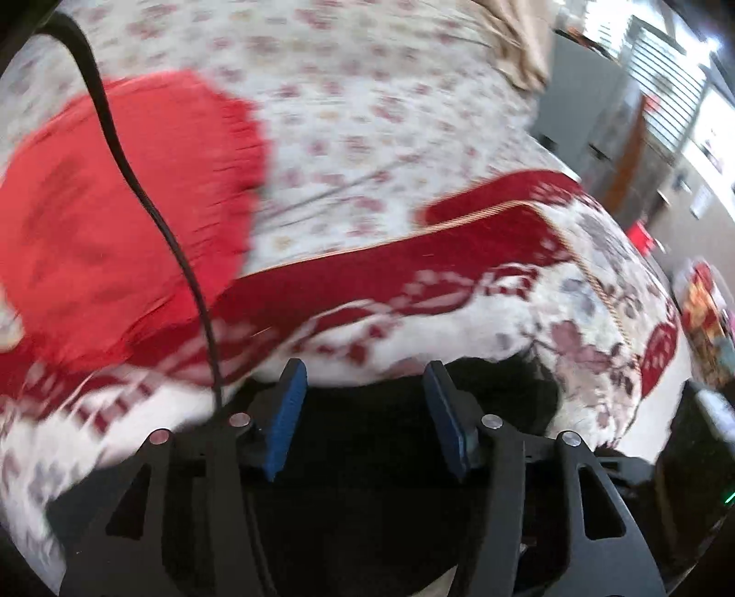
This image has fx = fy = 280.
Work out which of pixel (x=220, y=344) and pixel (x=343, y=262) is closer to the camera. Reply in plain English. -> That would be pixel (x=220, y=344).
how far away is pixel (x=513, y=142) from the camera in this shot
(in centimetres) Reply in plain English. -> Maybe 57.4 cm.
Give me the depth of pixel (x=515, y=453). (in centimetres) Reply in plain English. -> Looks like 6.1 cm.
Guess how far pixel (x=484, y=88) is from the lens. (in centimetres) Reply in plain English. -> About 45.8 cm.
Say the depth of pixel (x=303, y=184). (in centimetres) Reply in plain English. -> Depth: 37.3 cm.
